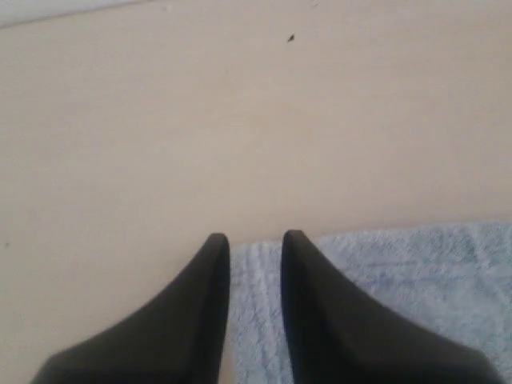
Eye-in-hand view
the towel at [443, 276] side-to-side offset relative to the gripper	right by 85 mm
fingers to the towel at [443, 276] forward along the approach axis	53 mm
